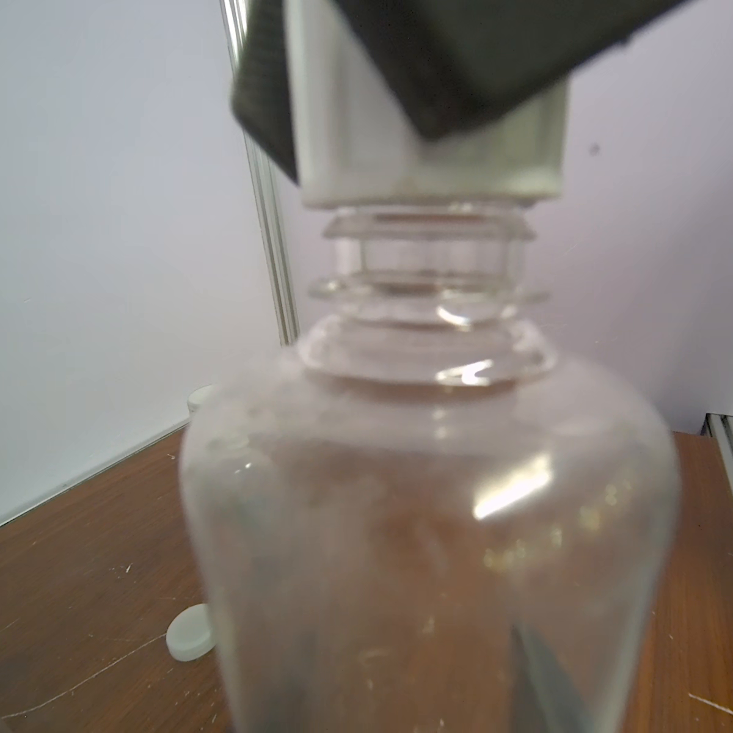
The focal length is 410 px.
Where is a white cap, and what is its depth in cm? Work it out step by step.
Position in the image: (188, 634)
Endpoints: (184, 610), (194, 659)
Size in pixels = √((194 - 184)² + (659 - 610)²) = 50 px
Physical size ≈ 4.0 cm
Depth = focal length × physical size / size in pixels = 410 × 4.0 / 50 = 32.8 cm
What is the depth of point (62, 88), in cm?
45.0
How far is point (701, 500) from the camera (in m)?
0.42
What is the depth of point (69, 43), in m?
0.45
